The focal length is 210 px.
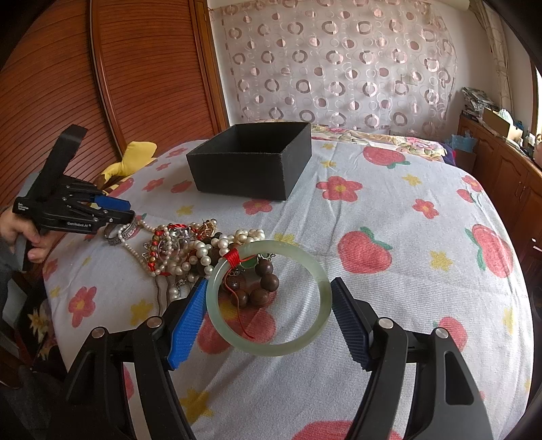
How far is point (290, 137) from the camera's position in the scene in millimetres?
284

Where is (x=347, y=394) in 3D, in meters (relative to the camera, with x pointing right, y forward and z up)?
(0.044, 0.085, -0.095)

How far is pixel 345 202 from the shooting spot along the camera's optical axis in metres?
0.214

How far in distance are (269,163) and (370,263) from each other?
0.130 m

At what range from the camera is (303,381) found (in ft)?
0.317

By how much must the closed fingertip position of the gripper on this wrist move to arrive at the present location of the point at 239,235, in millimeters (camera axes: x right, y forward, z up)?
(-26, 39, 31)

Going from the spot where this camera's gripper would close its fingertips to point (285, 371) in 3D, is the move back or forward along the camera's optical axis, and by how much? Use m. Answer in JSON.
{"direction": "back", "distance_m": 0.026}

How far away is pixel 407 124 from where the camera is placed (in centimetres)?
147.2

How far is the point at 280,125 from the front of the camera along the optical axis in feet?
0.922

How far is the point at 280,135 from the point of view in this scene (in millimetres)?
289

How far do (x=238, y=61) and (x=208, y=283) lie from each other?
7.738 ft

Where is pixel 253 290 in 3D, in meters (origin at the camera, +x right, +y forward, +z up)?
(-0.012, 0.141, -0.043)

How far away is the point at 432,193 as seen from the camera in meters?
0.207

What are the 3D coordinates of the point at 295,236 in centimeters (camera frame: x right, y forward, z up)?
(2.3, 18.6, -0.8)

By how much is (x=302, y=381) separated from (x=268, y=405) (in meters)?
0.025

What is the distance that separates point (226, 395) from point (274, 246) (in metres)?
0.099

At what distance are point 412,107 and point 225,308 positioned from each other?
7.021ft

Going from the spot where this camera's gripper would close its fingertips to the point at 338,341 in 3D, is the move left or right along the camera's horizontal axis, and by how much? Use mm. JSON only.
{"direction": "right", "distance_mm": 42}

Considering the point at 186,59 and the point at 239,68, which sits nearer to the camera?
the point at 186,59

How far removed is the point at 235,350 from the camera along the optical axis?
11.7 cm

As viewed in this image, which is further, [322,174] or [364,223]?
[322,174]

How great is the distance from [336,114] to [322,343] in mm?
2094

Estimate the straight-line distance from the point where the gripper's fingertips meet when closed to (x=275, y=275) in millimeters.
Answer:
18

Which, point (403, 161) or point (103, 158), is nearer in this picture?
point (403, 161)

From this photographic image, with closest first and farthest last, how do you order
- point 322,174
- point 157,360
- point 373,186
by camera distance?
point 157,360 → point 373,186 → point 322,174

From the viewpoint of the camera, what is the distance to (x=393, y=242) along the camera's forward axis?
163 millimetres

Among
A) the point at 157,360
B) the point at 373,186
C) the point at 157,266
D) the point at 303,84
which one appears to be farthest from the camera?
the point at 303,84
